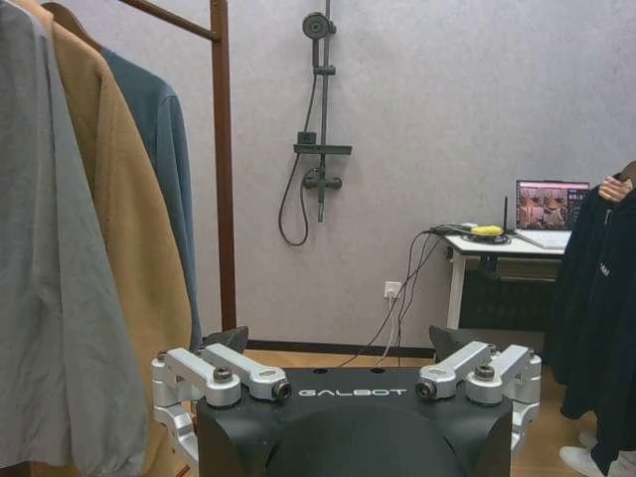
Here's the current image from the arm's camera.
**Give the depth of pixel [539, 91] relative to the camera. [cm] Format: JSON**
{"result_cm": 155}

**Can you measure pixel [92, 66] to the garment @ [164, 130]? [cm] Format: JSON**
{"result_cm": 11}

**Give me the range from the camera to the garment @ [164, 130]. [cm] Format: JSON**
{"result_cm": 48}

